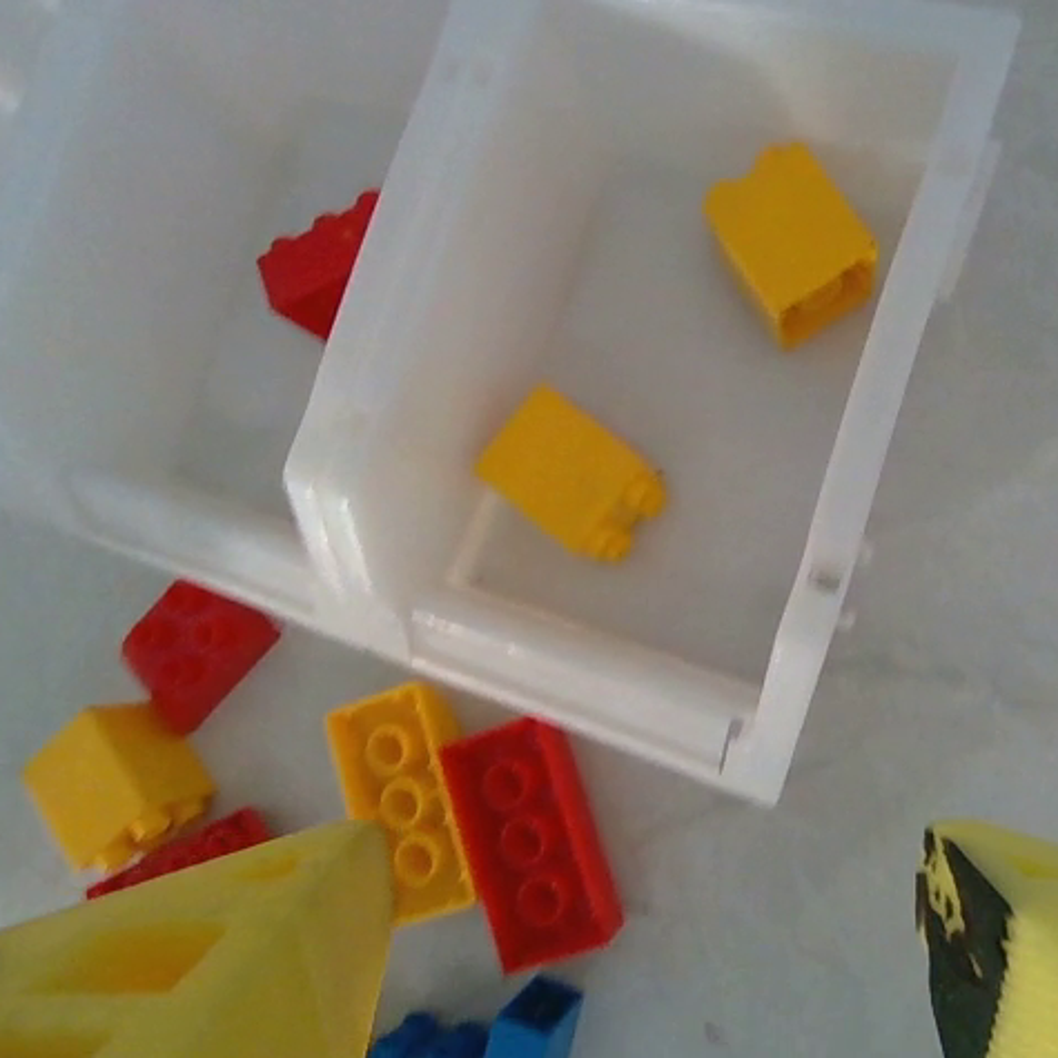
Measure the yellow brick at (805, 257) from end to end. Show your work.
Actual size ~ 4.7 cm
Opposite edges: (751, 172), (842, 315)
Size in pixels = sqrt((842 - 751)**2 + (315 - 172)**2) = 169 px
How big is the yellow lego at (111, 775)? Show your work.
Actual size ~ 4.6 cm
Opposite edges: (74, 719), (156, 844)
Size in pixels = sqrt((156 - 74)**2 + (844 - 719)**2) = 149 px
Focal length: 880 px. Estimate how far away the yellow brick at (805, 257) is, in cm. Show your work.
Distance = focal length * actual size / size in pixels = 880 * 4.7 / 169 = 24.5 cm
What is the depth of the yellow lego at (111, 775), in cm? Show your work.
Distance = focal length * actual size / size in pixels = 880 * 4.6 / 149 = 27.2 cm
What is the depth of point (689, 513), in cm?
26.0
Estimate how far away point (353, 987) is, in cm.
8.3
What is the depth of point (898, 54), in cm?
19.1
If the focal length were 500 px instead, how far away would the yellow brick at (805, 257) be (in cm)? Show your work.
Distance = focal length * actual size / size in pixels = 500 * 4.7 / 169 = 13.9 cm
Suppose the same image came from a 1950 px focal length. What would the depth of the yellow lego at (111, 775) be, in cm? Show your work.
Distance = focal length * actual size / size in pixels = 1950 * 4.6 / 149 = 60.2 cm
